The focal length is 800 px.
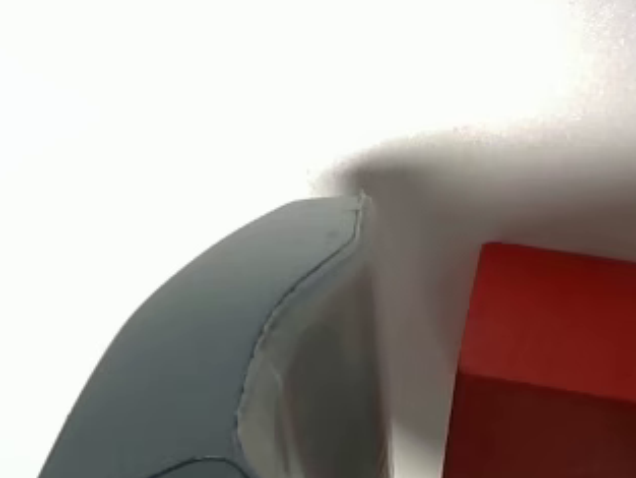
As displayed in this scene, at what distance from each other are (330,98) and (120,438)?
0.079 m

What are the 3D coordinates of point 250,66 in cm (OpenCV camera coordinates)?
(-1.2, -3.0, 14.3)

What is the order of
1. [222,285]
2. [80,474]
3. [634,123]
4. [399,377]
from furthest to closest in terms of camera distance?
1. [399,377]
2. [634,123]
3. [222,285]
4. [80,474]

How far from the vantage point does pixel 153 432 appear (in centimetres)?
7.9

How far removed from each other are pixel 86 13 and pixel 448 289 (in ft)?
0.276

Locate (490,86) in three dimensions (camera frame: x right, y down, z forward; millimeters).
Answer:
(29, -25, 132)

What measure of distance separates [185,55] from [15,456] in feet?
0.440

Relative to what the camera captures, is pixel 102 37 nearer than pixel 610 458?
No

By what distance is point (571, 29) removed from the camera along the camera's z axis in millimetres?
124

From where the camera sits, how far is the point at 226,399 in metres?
0.081

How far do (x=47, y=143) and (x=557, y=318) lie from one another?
10.5 centimetres

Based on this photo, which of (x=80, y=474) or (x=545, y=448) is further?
(x=545, y=448)

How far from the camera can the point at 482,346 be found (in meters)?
0.120

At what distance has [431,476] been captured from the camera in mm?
182

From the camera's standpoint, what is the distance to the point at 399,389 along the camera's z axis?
0.171 metres

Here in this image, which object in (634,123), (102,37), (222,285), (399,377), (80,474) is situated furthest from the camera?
(399,377)

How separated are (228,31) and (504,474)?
8.7cm

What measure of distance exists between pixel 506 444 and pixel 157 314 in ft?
0.187

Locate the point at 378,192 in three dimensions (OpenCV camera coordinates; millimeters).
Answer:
(11, -9, 148)

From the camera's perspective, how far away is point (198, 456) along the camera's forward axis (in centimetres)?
7.6

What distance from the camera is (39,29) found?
151mm

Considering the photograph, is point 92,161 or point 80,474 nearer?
point 80,474

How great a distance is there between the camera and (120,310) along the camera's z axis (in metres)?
0.182
